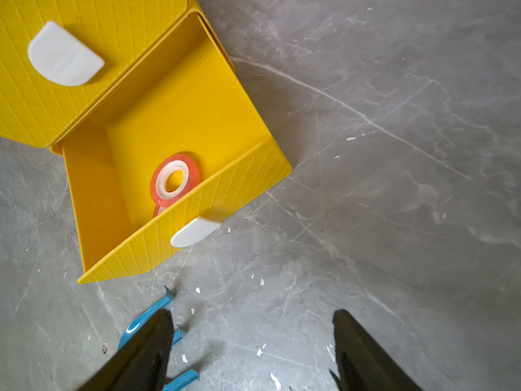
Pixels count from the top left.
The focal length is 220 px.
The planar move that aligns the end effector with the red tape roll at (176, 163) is 8 centimeters left and 1 centimeter up.
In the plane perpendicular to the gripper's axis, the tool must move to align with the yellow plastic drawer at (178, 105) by 8 centimeters left and 6 centimeters up.
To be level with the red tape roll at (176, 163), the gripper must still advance 16 centimeters.
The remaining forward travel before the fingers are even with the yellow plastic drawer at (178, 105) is 21 centimeters.
